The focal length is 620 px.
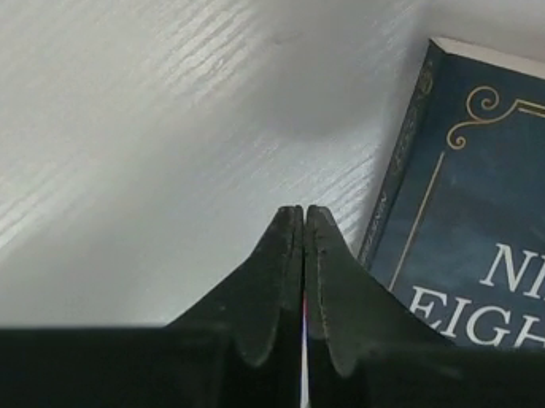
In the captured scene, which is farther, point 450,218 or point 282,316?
point 450,218

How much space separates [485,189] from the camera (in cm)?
15.1

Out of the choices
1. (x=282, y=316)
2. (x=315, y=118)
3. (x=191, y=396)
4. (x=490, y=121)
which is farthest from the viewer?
(x=315, y=118)

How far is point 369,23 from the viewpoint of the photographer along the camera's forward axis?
0.494 feet

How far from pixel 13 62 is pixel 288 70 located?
0.07m

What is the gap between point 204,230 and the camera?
0.18 meters

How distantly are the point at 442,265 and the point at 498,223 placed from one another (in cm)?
1.9

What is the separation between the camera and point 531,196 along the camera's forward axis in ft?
0.49

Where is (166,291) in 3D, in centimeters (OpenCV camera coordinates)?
(-3.3, 2.6, 19.6)

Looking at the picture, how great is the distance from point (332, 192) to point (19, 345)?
142mm

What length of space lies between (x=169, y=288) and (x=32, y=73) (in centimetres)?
7.5

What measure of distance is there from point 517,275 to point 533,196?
0.02m

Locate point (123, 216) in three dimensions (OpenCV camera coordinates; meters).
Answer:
(-0.043, 0.003, 0.185)

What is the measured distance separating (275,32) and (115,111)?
49 millimetres

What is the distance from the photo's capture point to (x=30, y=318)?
207 millimetres

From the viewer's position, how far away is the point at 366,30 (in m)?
0.15

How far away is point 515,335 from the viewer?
17.1 cm

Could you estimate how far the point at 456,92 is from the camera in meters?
0.14

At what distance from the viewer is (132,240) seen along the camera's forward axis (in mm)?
188

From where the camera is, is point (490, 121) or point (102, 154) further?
point (102, 154)

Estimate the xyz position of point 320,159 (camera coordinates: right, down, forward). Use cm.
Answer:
(1.3, -1.2, 17.0)

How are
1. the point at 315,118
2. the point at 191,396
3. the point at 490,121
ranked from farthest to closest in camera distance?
the point at 315,118, the point at 490,121, the point at 191,396

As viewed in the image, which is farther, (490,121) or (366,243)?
(366,243)
